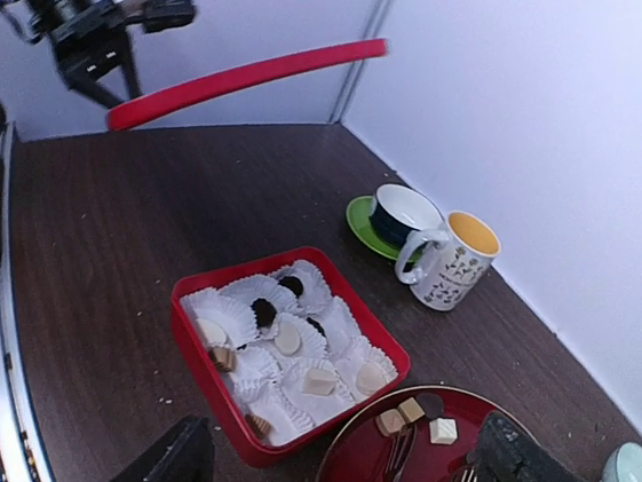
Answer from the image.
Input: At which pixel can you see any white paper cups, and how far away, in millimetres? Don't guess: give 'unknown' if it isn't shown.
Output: x=234, y=316, 386 mm
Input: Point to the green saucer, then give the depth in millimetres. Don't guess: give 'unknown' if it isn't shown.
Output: x=364, y=219, 610 mm
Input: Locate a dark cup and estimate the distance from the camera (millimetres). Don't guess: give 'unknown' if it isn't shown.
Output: x=399, y=213, 558 mm
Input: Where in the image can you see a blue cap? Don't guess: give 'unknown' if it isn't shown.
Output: unknown
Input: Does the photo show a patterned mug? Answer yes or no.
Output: yes
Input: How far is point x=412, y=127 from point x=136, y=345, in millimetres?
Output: approximately 677 mm
